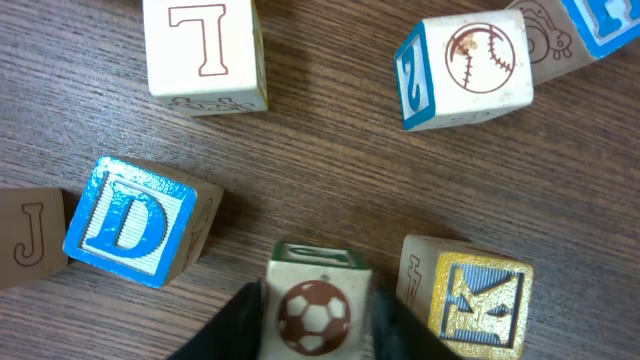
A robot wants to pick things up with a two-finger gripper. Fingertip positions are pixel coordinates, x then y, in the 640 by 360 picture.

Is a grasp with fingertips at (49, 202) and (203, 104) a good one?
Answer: No

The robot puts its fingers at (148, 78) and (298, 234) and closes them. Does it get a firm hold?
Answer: No

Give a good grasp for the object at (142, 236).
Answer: [[73, 212], [252, 217]]

